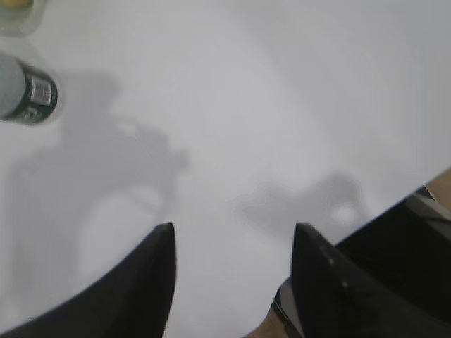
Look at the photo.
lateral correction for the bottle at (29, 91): left
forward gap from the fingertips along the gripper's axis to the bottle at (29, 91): 0.196 meters
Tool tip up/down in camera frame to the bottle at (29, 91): up
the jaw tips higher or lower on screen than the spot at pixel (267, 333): higher
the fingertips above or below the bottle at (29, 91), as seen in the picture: below
